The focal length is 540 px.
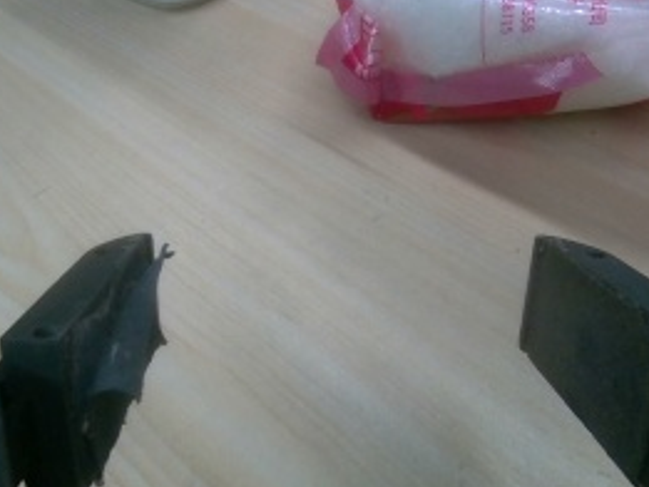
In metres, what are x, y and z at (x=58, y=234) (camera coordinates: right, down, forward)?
(-0.084, -0.003, 0.164)

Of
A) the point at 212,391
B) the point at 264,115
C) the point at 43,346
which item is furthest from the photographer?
the point at 264,115

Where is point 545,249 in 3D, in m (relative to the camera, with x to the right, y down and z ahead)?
(0.038, 0.001, 0.095)

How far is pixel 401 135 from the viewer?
186mm

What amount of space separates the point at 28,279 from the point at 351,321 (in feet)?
0.32

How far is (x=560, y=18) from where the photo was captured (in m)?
0.14

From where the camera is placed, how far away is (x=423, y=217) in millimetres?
167

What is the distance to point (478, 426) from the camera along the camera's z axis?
13.5cm

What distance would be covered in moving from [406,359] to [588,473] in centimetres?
4.8

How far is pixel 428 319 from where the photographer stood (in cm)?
15.0

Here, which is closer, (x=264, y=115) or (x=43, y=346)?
(x=43, y=346)

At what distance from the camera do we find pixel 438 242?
16.3 centimetres

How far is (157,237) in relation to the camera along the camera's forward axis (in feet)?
0.54

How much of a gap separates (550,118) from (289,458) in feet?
0.46

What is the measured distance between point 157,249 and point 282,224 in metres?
0.04

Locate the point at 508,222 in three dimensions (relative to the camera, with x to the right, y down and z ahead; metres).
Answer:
(0.055, -0.006, 0.167)

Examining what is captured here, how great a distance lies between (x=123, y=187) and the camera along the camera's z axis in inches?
6.85

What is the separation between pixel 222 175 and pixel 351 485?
10.1 centimetres

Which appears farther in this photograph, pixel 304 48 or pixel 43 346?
pixel 304 48

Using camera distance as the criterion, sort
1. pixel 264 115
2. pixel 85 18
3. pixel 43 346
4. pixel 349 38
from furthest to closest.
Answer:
pixel 85 18 → pixel 264 115 → pixel 349 38 → pixel 43 346

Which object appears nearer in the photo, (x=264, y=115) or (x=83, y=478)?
(x=83, y=478)

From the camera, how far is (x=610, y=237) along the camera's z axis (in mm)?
164

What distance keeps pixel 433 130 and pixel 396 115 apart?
0.01 meters
